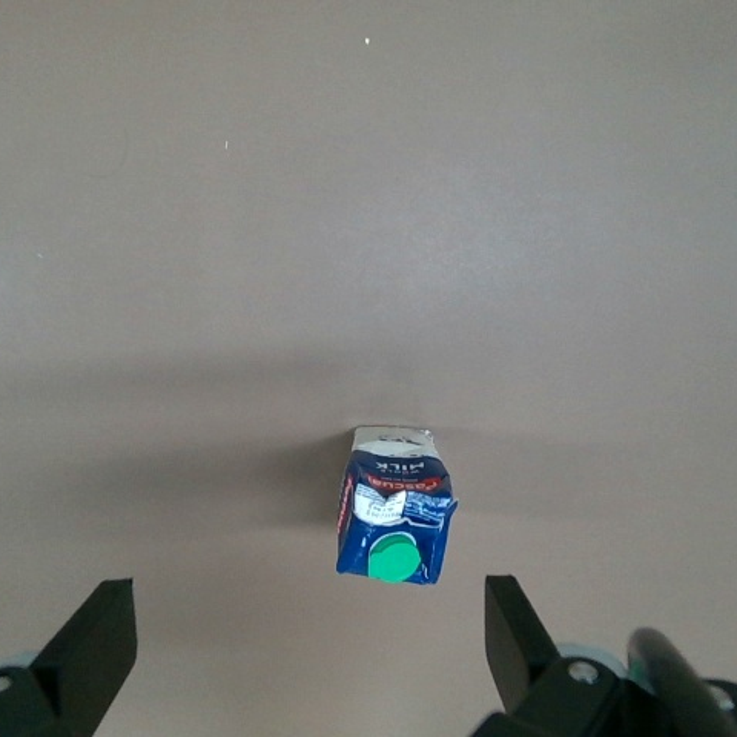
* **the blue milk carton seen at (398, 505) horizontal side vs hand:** Right.
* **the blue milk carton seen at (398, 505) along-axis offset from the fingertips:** 8.1 in.
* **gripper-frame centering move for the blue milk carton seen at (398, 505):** 1.7 in to the right, 2.0 in down.
